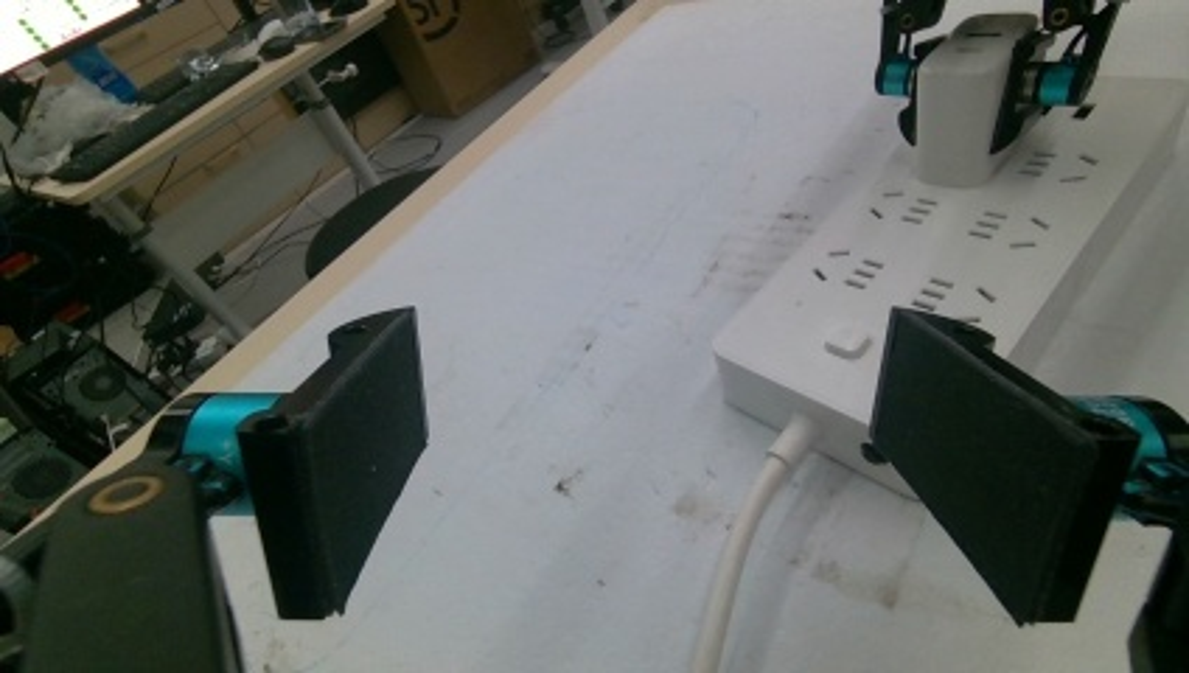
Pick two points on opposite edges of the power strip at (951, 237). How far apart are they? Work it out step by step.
Real span ≈ 9.6 cm
Edges: (881, 172), (1053, 333)
Span in pixels = sqrt((1053 - 881)^2 + (333 - 172)^2) = 236 px
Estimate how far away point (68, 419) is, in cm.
127.5
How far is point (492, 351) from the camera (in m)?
0.315
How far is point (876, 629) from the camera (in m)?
0.173
